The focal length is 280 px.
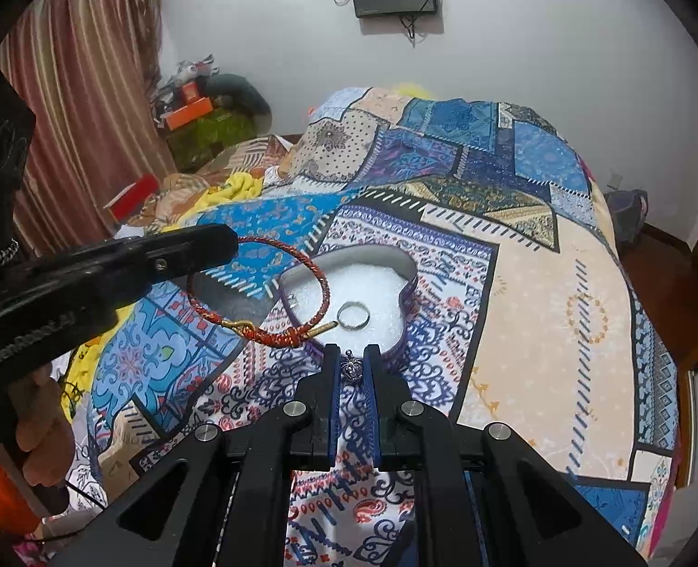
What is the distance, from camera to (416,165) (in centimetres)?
50.6

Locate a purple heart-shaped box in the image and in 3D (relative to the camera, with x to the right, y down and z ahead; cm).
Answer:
[408,298], at (4.2, 1.0, 19.5)

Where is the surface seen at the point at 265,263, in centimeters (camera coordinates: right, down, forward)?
(-8.6, -2.0, 28.3)

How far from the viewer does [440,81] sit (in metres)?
1.085

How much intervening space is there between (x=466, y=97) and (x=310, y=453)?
1530mm

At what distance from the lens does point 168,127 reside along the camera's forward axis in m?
1.253

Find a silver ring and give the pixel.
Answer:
(354, 314)

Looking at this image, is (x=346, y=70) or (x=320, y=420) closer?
(x=320, y=420)

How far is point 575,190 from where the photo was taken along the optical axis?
1.461 ft

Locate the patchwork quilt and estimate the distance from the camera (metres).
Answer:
(539, 279), 0.222 metres

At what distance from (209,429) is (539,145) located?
0.771 metres

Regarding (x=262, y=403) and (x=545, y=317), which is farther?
(x=545, y=317)

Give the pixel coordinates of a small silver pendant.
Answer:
(354,369)

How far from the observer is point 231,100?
1.324 metres

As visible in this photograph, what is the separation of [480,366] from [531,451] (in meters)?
0.129

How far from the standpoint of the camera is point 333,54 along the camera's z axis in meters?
1.144

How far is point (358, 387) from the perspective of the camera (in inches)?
6.83

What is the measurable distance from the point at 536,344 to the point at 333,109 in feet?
2.341

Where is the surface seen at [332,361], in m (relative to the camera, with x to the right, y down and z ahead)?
(-0.006, 0.030, 0.105)

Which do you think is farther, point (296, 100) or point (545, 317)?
point (296, 100)

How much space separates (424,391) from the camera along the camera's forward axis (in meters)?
0.159
